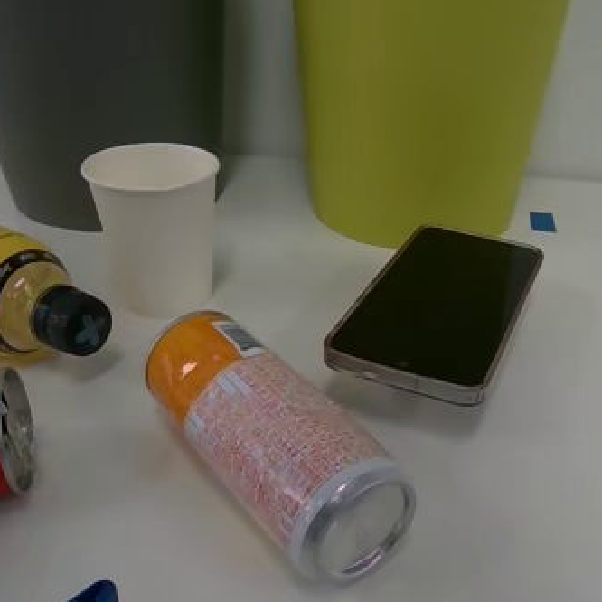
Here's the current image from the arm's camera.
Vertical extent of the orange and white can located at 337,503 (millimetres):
53
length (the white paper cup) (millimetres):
98
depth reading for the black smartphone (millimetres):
353
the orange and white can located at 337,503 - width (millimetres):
53
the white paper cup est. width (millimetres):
58
